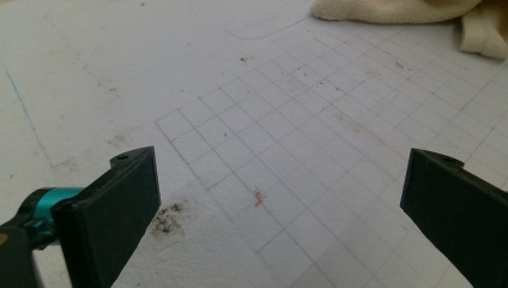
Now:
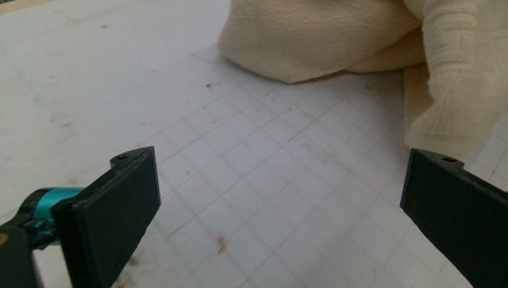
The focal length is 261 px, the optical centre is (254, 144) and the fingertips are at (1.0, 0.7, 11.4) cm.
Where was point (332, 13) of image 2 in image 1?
out of view
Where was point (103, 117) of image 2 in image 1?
[145, 83]
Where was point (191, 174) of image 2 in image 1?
[228, 135]
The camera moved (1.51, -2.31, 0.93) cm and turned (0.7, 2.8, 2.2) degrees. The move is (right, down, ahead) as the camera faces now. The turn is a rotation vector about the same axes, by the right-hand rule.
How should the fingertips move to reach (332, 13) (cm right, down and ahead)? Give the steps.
Same point in image 1: out of view, so can't triangulate
Estimated depth ≈ 20.2 cm
Right of the camera = (x − centre x) × depth / focal length = (332 − 254) × 20.2 / 261 = 6.0 cm
Down from the camera = (y − centre y) × depth / focal length = (13 − 144) × 20.2 / 261 = -10.1 cm
From the fingertips = (right, down, depth) − fingertips = (6.0, -10.1, 20.2) − (1.0, 0.7, 11.4) = (5.0, -10.8, 8.8) cm
Between the fingers? no
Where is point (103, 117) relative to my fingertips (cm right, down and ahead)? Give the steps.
Same point in image 1: (145, 83)
Lens distortion: small
Corrected for the turn = (145, 83) rotated by (-0.7, -2.8, -2.2) degrees = (128, 90)
Disparity in y = 90 − 117 = -27 px
Pixels from centre = 90 − 144 = -54 px
Depth = (focal length × move down − pixels from centre × move ahead) / disparity = (261 × (-2.31) − (-54) × 0.93) / (-27) = (-602.91 − (-50.22)) / (-27) = -552.69 / (-27) = 20.5 cm
Right of the camera = (x − centre x) × depth / focal length = (103 − 254) × 20.5 / 261 = -11.9 cm
Down from the camera = (y − centre y) × depth / focal length = (117 − 144) × 20.5 / 261 = -2.1 cm
From the fingertips = (right, down, depth) − fingertips = (-11.9, -2.1, 20.5) − (1.0, 0.7, 11.4) = (-12.9, -2.8, 9.1) cm
Between the fingers? no
